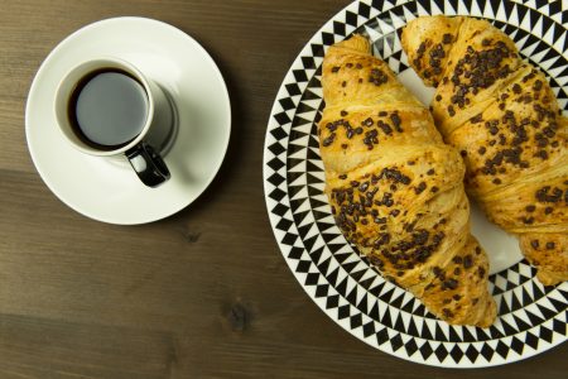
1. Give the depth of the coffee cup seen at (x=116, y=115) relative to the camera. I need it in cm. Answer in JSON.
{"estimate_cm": 48.6}
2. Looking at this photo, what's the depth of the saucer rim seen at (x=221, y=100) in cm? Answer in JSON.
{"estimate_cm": 50.0}
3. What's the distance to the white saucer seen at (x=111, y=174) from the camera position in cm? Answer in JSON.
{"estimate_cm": 50.8}
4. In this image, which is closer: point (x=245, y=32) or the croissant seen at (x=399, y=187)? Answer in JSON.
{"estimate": "croissant seen at (x=399, y=187)"}
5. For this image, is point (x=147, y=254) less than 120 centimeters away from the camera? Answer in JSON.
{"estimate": true}
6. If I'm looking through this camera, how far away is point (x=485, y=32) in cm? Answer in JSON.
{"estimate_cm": 45.3}
